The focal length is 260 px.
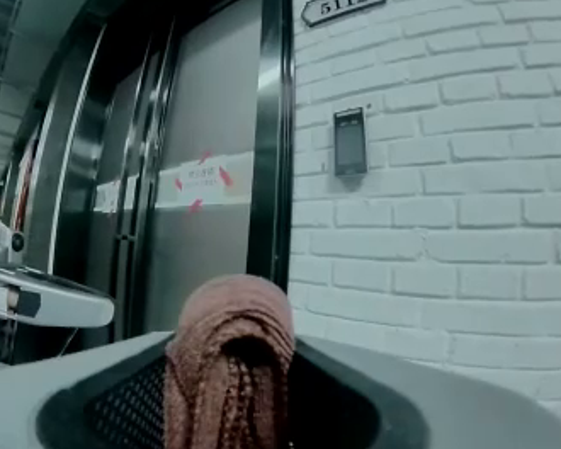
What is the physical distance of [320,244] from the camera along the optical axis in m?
0.595

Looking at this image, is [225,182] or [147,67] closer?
[225,182]

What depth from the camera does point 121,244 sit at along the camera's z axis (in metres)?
1.233

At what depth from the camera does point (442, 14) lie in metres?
0.477

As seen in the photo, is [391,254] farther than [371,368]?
Yes

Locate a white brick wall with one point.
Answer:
[507, 164]

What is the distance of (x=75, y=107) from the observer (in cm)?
169.6

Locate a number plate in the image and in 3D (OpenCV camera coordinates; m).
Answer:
[347,0], at (0.220, -0.635, 0.594)

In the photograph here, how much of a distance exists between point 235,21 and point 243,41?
0.694 ft

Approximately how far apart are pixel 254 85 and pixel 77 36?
2.246 meters

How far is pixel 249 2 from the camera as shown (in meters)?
1.061

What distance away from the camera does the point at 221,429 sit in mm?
72

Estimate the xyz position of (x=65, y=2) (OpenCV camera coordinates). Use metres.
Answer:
(-1.738, -1.884, 1.236)

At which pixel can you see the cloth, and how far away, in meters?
[226,403], 0.075 meters

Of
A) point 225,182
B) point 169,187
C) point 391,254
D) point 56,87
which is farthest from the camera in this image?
point 56,87

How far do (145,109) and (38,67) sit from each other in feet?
7.756

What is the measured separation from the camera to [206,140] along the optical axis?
108.2cm

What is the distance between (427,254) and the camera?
1.596ft

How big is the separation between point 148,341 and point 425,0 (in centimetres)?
85.5

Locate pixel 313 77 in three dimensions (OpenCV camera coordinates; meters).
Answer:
(0.100, -0.396, 0.640)
